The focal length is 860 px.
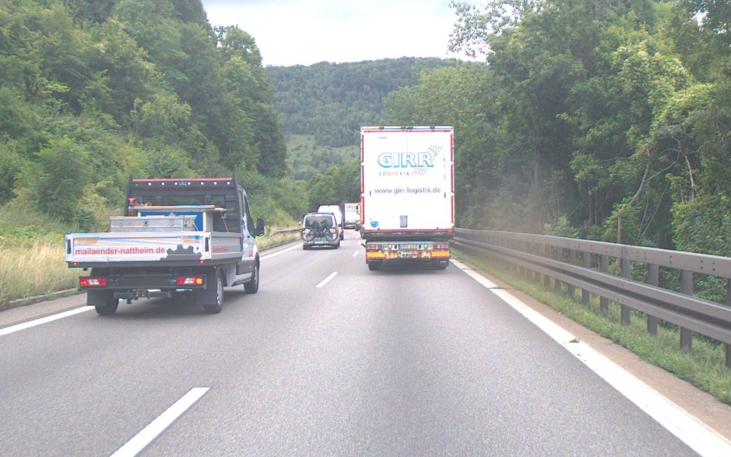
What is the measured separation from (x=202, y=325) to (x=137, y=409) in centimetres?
564

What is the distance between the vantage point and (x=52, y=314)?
49.4ft

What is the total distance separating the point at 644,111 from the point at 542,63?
16.3ft

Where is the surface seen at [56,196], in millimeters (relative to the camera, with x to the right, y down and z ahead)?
(-10764, -1058, 30800)

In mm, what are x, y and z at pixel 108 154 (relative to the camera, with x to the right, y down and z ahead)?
(-23429, -6485, 80223)

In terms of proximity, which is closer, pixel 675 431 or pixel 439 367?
pixel 675 431

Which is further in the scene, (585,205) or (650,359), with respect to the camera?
(585,205)

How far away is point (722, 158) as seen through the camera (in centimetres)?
2194

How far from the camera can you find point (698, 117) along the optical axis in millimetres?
26046

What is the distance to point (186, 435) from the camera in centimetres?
628

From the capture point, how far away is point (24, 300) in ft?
53.4

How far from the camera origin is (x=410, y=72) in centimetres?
5562

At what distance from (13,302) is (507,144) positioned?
32164mm

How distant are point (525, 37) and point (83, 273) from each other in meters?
30.5

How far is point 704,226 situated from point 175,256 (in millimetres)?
14757

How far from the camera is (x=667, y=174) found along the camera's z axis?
31.3m

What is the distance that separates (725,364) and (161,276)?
7677 mm

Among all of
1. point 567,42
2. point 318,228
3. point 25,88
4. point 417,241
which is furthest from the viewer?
point 25,88

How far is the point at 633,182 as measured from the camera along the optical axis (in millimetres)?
30042

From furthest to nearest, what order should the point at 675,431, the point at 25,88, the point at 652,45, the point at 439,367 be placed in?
the point at 25,88, the point at 652,45, the point at 439,367, the point at 675,431

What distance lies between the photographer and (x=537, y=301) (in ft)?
53.5

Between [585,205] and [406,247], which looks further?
[585,205]

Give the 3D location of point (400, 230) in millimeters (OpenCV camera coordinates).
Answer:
(950, 49, 23007)
